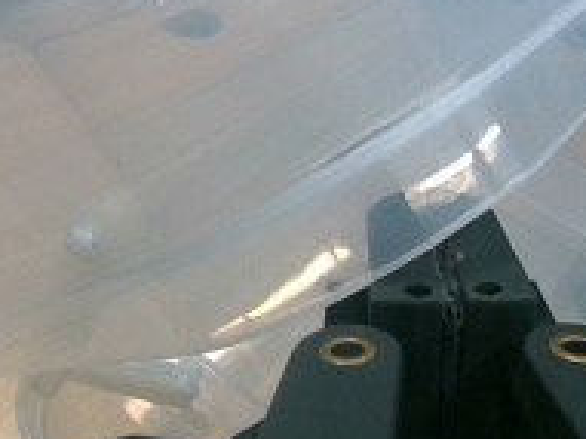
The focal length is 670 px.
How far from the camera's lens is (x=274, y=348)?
1.034ft

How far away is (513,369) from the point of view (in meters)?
0.08

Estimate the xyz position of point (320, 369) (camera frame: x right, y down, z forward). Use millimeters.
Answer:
(3, 17, 74)

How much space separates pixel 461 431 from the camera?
0.09 m

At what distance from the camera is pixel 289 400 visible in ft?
0.23

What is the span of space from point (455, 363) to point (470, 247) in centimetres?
1.9

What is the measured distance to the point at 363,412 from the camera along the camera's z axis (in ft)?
0.22

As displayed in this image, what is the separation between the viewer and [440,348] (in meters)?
0.09

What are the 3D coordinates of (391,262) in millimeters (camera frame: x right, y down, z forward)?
(15, 7, 99)

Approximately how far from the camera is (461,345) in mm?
84

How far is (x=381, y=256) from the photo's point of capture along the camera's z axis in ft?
0.33

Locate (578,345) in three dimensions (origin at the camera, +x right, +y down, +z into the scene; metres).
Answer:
(0.034, 0.015, 0.074)

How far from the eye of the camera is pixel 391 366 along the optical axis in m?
0.07
